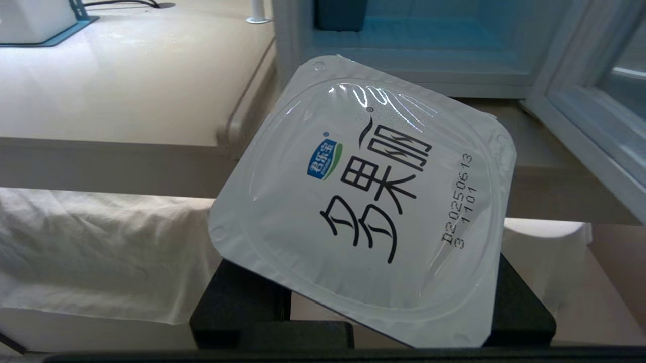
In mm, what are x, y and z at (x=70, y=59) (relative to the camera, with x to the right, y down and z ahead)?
(-468, -227, 598)

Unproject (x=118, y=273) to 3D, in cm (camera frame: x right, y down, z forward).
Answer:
(-48.4, 21.4, 76.5)

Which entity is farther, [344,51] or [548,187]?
[344,51]

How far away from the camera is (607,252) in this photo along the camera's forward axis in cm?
83.3

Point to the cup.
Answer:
(361,202)

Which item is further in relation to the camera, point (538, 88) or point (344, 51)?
point (344, 51)

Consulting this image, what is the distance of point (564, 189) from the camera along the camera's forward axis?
0.405 meters

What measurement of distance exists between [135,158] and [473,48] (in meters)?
0.509

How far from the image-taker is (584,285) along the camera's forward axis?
0.815 m

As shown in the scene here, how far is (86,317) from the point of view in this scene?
77.5 cm

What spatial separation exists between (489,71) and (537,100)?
0.237ft

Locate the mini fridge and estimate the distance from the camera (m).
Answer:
[404, 45], 0.503 m

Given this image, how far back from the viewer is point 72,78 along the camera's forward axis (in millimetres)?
537

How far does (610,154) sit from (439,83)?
0.703 ft

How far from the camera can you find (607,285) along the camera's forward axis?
32.20 inches

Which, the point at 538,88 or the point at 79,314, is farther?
the point at 79,314

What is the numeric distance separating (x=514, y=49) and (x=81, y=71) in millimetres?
699

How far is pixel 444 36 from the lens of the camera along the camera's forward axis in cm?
53.1

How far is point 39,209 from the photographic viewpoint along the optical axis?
2.485ft
